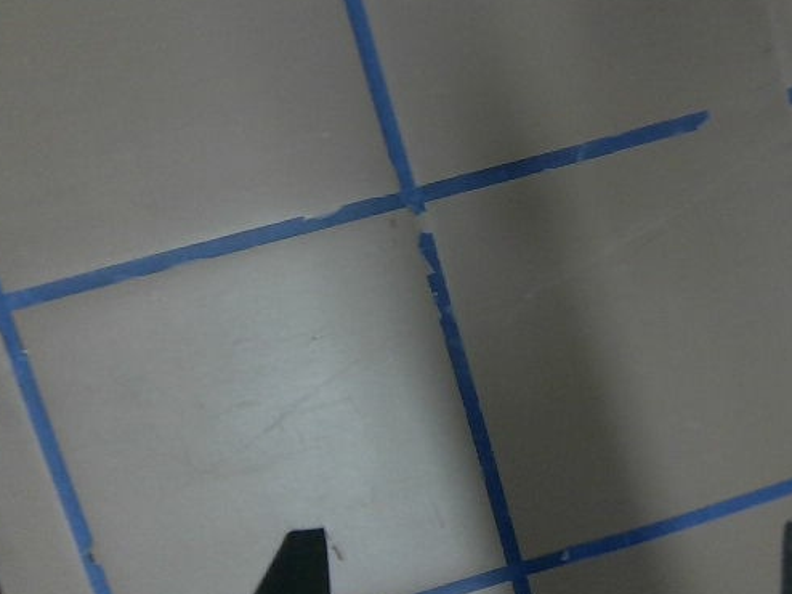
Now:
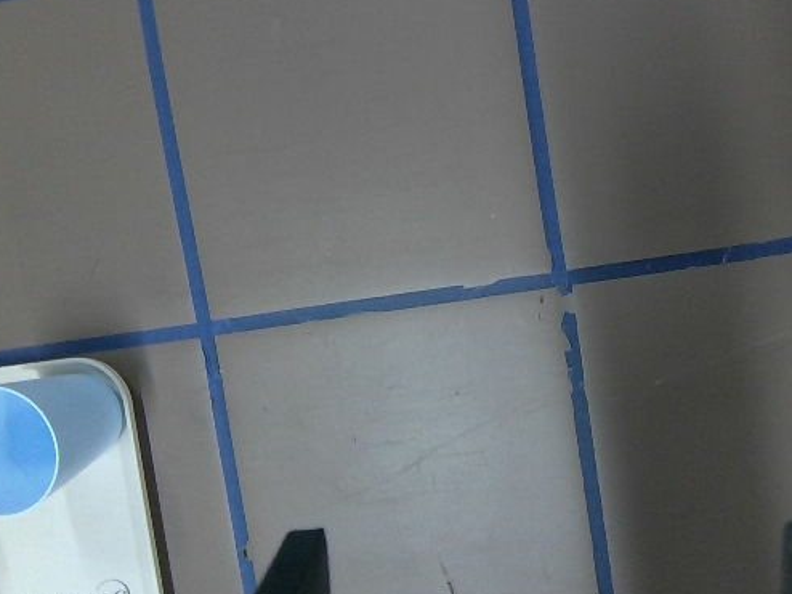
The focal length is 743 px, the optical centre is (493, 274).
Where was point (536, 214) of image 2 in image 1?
[376, 128]
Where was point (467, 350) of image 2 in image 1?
[318, 289]
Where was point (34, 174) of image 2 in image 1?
out of view
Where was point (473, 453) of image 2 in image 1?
[340, 401]
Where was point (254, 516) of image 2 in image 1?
[93, 514]
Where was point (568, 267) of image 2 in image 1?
[417, 183]
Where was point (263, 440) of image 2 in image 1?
[92, 425]
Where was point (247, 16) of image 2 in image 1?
out of view
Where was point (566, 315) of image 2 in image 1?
[423, 236]
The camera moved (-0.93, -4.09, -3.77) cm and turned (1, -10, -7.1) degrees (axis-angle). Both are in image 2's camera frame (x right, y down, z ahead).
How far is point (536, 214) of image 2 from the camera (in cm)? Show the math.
Match in image 1: (376, 128)
Lens distortion: small
With the camera's turn undone = (376, 128) rotated by (-1, 10, 7.1) degrees = (524, 138)
Shift in y = 138 - 214 = -76 px
Pixels from centre = 138 - 274 = -136 px
Depth = (focal length * move down - pixels from centre * move ahead) / shift = (743 * (-4.09) - (-136) * (-3.77)) / (-76) = (-3038.87 - 512.72) / (-76) = -3551.59 / (-76) = 46.7 cm
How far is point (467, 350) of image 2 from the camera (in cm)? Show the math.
Match in image 1: (318, 289)
Lens distortion: small
With the camera's turn undone = (318, 289) rotated by (-1, 10, 7.1) degrees = (449, 288)
Shift in y = 288 - 350 = -62 px
Pixels from centre = 288 - 274 = 14 px
Depth = (focal length * move down - pixels from centre * move ahead) / shift = (743 * (-4.09) - 14 * (-3.77)) / (-62) = (-3038.87 - (-52.78)) / (-62) = -2986.09 / (-62) = 48.2 cm
